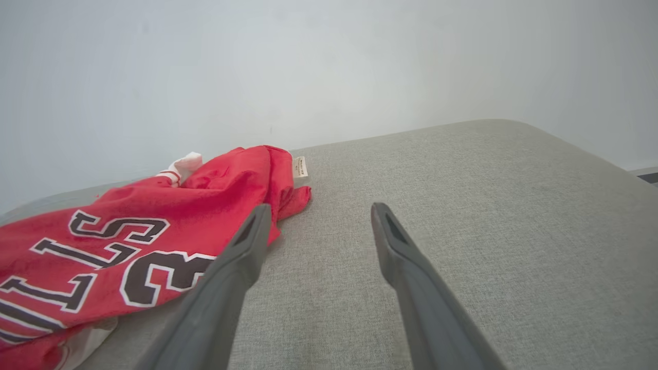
Find the distance between point x=589, y=189 and point x=445, y=54. (in m) Return JSON. -> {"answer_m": 0.399}
How far does the camera sit from point x=418, y=172? (in m) Return JSON. -> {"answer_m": 0.298}
depth of point x=461, y=254
(in m) Return JSON. -> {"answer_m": 0.195}
Which one is farther, camera-wise: point x=589, y=189 or point x=317, y=25? Return JSON. -> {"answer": "point x=317, y=25"}
Tell me the distance between the camera and point x=445, y=54. (in m) Return JSON. -> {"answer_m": 0.505}
Work out how far point x=544, y=33 is from the camera's viewpoint. (in m) Return JSON. -> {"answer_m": 0.478}
If I'm looking through this camera, how far away is point x=450, y=59? (in m) Return JSON. -> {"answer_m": 0.510}
